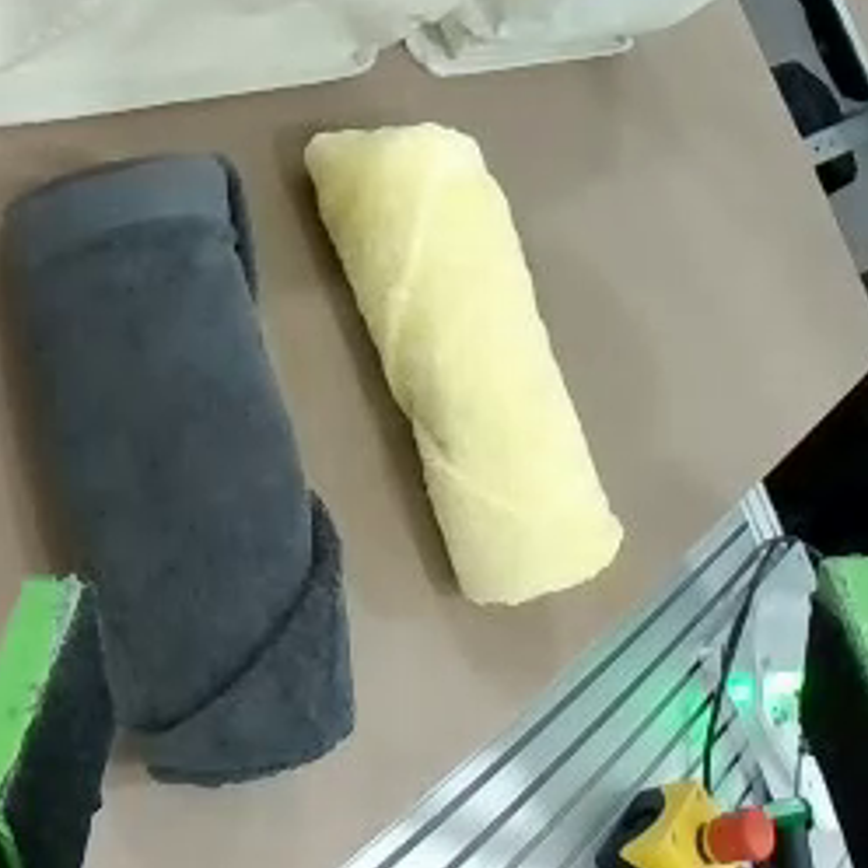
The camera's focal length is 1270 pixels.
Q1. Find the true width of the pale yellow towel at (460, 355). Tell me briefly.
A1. It measures about 76 mm.

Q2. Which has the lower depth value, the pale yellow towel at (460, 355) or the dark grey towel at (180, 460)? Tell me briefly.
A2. The dark grey towel, by the look of it.

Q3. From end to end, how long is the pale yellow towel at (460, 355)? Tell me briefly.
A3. I'd say 214 mm.

